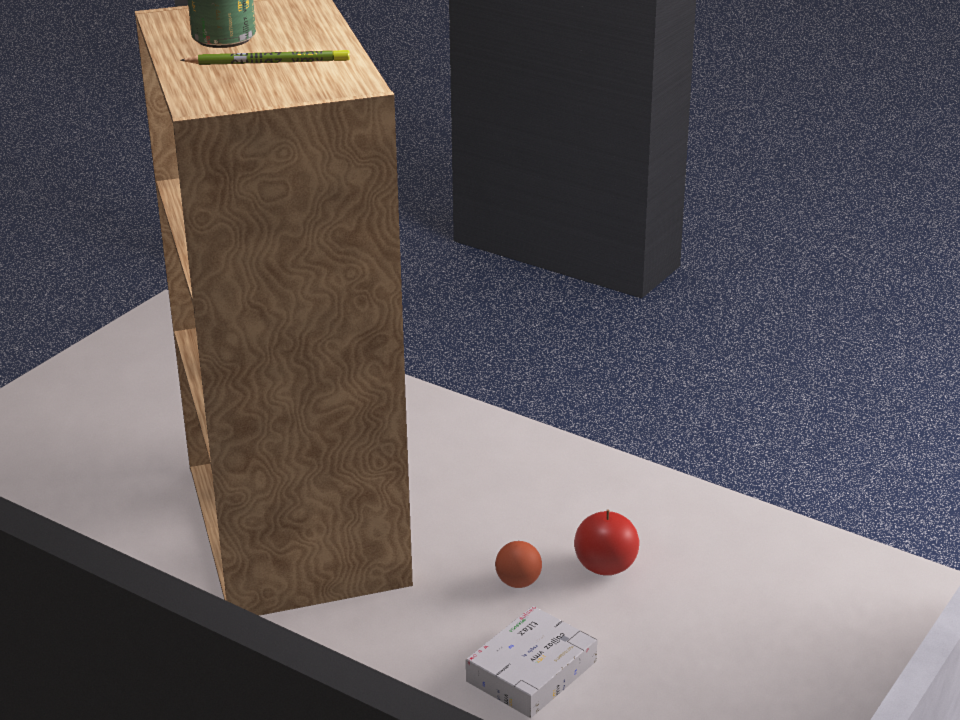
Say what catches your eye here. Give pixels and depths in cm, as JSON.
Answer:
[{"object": "pen", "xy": [269, 57], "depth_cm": 135.5}]

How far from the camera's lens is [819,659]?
146.4 centimetres

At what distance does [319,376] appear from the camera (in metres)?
1.411

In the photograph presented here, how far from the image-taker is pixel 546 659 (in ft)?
4.687

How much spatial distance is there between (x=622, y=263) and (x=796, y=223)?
530mm

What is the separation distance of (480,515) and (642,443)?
4.858 feet

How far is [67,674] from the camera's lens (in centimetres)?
88.3

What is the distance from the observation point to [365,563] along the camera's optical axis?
5.004 feet

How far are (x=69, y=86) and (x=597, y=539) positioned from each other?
3.386 meters

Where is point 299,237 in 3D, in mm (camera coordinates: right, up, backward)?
(-143, 97, -1341)

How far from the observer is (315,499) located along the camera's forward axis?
1.474 m

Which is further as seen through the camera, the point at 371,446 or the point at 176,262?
the point at 176,262

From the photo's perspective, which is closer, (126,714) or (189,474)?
(126,714)

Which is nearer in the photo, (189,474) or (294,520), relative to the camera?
(294,520)

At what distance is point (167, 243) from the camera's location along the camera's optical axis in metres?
1.577

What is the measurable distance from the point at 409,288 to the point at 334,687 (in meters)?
2.860

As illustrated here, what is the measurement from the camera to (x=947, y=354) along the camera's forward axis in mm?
3351

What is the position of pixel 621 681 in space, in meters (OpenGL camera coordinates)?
(0.120, -0.273, -1.443)
